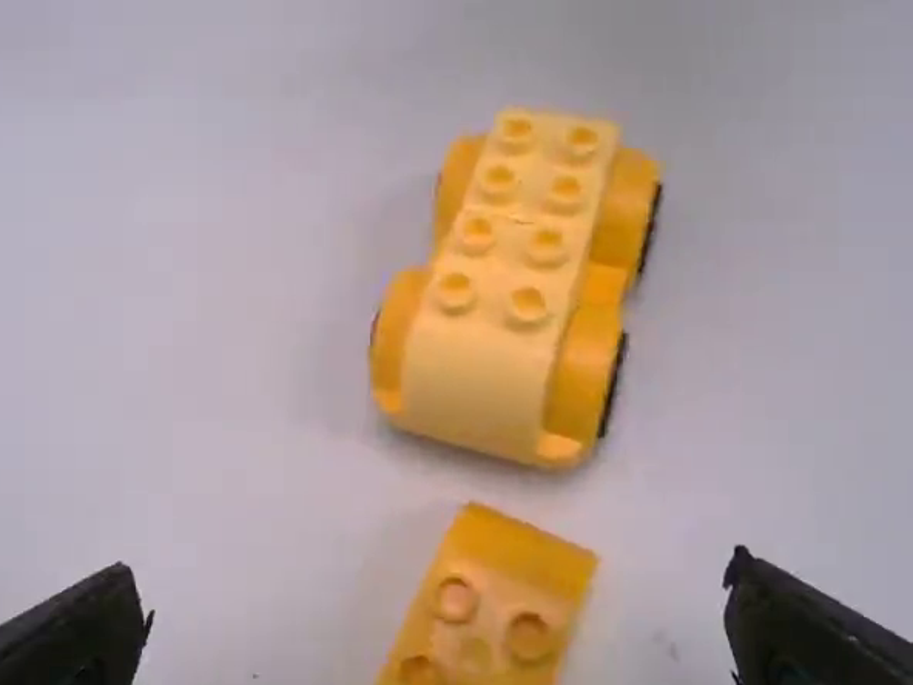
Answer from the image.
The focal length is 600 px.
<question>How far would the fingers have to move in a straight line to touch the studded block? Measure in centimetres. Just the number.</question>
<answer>3.3</answer>
